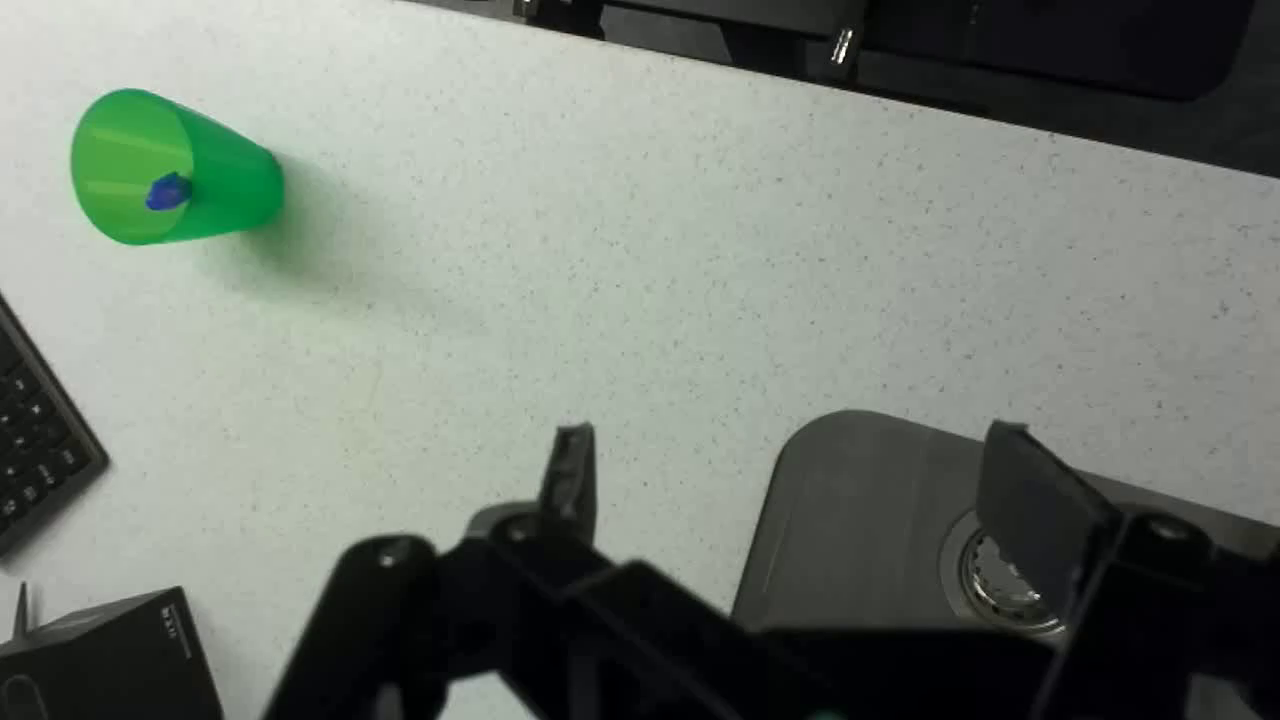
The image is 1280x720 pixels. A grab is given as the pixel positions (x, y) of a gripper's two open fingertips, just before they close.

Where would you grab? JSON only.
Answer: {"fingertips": [[176, 256], [182, 90]]}

